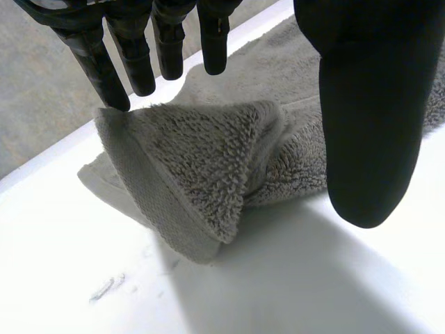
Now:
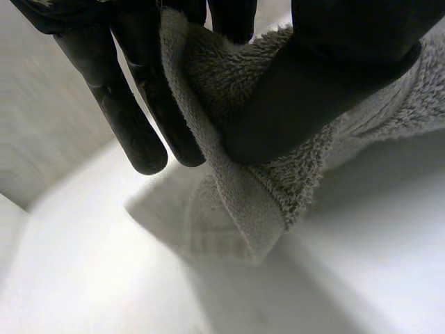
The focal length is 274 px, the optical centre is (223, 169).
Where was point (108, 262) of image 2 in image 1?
[51, 228]
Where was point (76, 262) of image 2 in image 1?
[22, 231]
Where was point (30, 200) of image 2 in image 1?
out of view
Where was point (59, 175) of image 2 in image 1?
[27, 153]
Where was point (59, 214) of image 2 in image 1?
[20, 189]
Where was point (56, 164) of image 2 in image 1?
[25, 141]
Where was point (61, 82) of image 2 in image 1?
[32, 55]
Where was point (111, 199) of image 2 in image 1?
[71, 172]
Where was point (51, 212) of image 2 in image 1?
[12, 187]
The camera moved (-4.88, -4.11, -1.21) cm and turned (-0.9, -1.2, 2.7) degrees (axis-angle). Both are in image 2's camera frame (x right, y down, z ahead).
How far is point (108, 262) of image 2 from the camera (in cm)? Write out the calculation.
Same point in image 1: (51, 228)
Lens distortion: small
Without the rotation = (51, 228) rotated by (0.9, 1.2, -2.7) degrees = (62, 231)
Disparity in x = 62 − 108 = -46 px
Pixels from centre = 62 − 223 = -161 px
Depth = (focal length × move right − pixels from centre × move ahead) ÷ disparity = (274 × (-4.88) − (-161) × (-1.21)) ÷ (-46) = (-1337.12 − 194.81) ÷ (-46) = -1531.93 ÷ (-46) = 33.3 cm
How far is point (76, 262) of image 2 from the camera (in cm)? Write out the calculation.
Same point in image 1: (22, 231)
Lens distortion: small
Without the rotation = (22, 231) rotated by (0.9, 1.2, -2.7) degrees = (34, 235)
Disparity in x = 34 − 76 = -42 px
Pixels from centre = 34 − 223 = -189 px
Depth = (focal length × move right − pixels from centre × move ahead) ÷ disparity = (274 × (-4.88) − (-189) × (-1.21)) ÷ (-42) = (-1337.12 − 228.69) ÷ (-42) = -1565.81 ÷ (-42) = 37.3 cm
